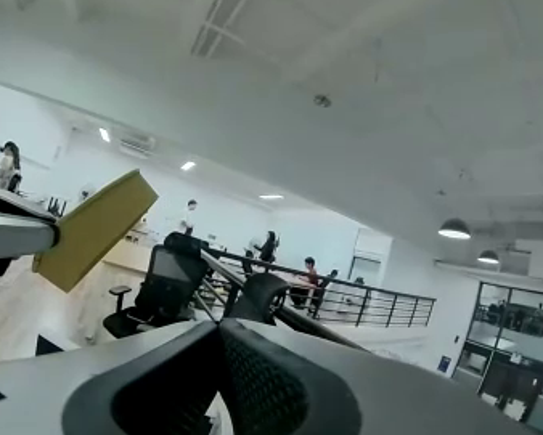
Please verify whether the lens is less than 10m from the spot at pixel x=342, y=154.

yes

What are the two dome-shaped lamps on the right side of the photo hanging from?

The ceiling

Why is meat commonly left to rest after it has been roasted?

Resting allows the meat to retain more of its juices when it is carved.

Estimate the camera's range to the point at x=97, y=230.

0.20m

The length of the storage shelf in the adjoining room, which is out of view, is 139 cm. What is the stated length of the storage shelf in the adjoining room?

139 cm

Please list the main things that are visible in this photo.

Office chair, railing, people, lamps, yellowish panel, desks

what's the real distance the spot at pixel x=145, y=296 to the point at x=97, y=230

2.01m

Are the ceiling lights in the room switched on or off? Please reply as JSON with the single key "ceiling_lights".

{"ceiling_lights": "on"}

